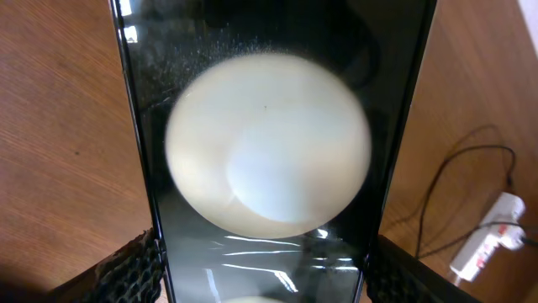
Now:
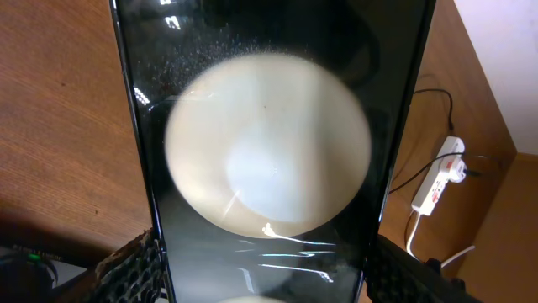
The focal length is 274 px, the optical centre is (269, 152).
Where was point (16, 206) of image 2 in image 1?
[25, 272]
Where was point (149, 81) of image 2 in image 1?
moved
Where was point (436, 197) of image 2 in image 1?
[482, 261]
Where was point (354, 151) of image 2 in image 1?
moved
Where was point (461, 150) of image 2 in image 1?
[520, 210]
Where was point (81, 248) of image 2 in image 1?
out of view
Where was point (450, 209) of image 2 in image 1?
[496, 270]
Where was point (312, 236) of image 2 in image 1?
moved
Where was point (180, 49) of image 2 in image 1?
moved
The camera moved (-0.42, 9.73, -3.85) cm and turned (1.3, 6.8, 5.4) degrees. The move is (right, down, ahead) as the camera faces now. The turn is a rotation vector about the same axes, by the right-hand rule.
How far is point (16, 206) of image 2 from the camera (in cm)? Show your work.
Match in image 1: (25, 272)
Lens distortion: small
Corrected for the turn = (25, 272) rotated by (-1.3, -6.8, -5.4) degrees = (-29, 322)
Shift in y = 322 - 206 = 116 px
Pixels from centre = 322 - 152 = 170 px
Depth = (focal length * move down - pixels from centre * move ahead) / shift = (274 * 9.73 - 170 * (-3.85)) / 116 = (2666.02 - (-654.5)) / 116 = 3320.52 / 116 = 28.6 cm
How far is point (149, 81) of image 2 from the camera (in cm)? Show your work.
Match in image 1: it moved, so can't triangulate
Depth by eye ~ 7.3 cm
